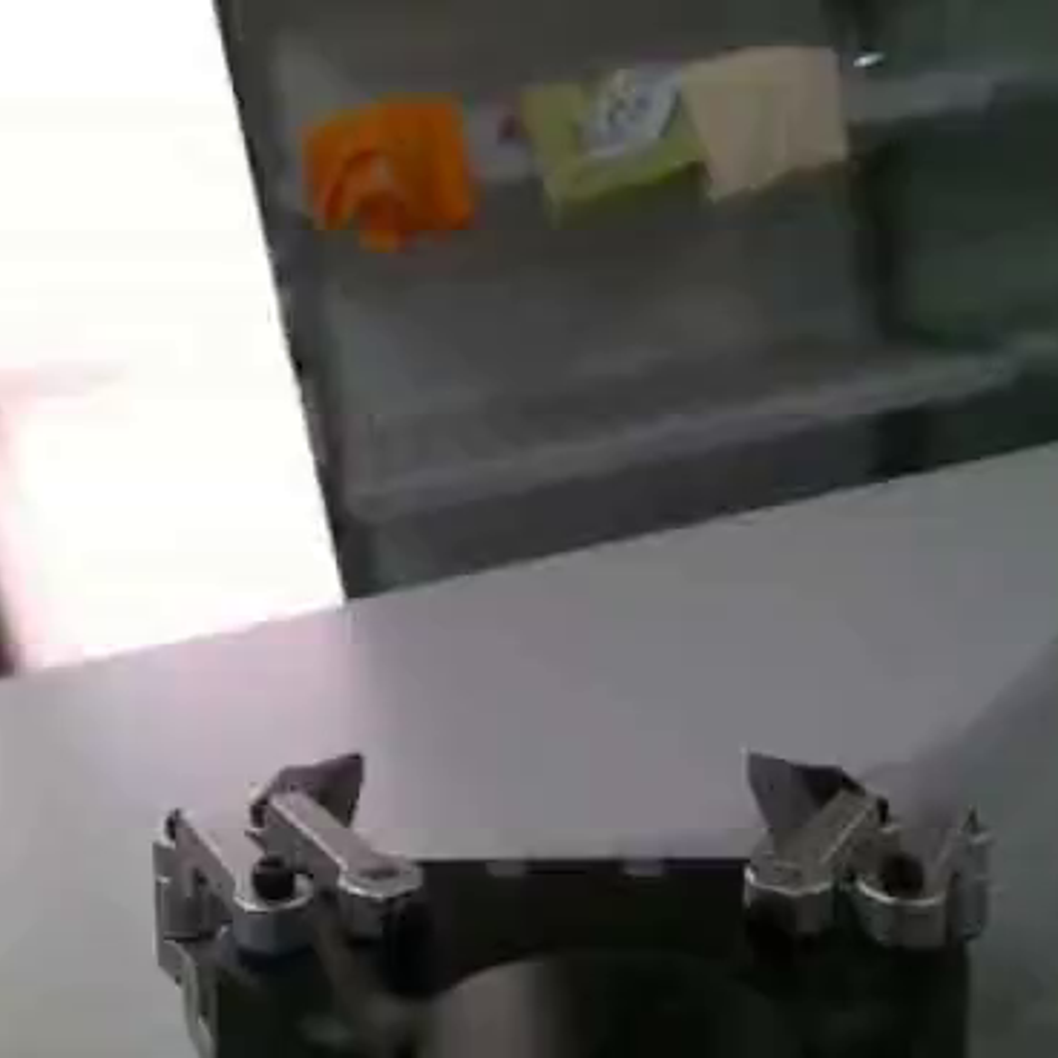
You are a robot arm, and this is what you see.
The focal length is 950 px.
the cloth at x=386, y=153 broader than 120 millimeters
=> Yes
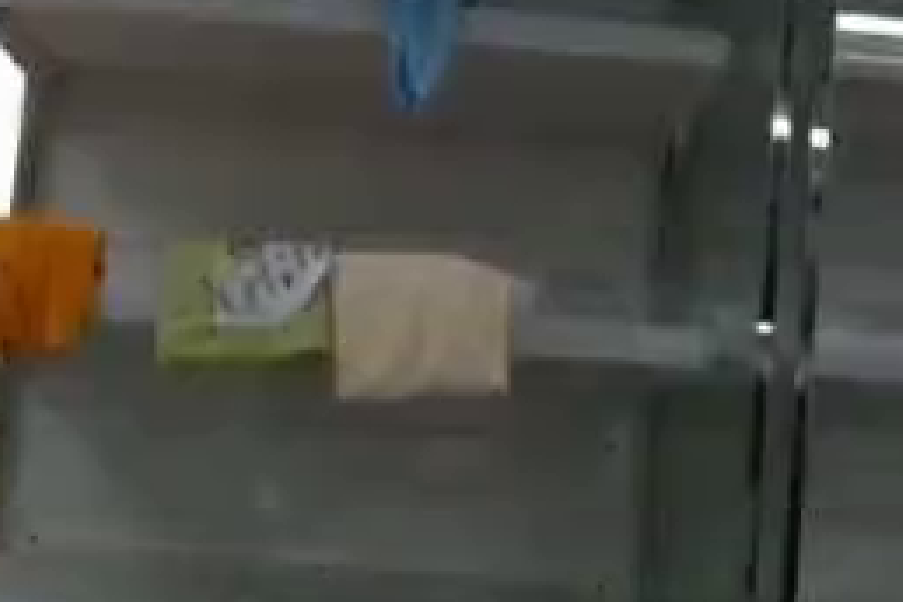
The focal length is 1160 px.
the fabric at x=243, y=313 broader than 90 millimeters
=> Yes
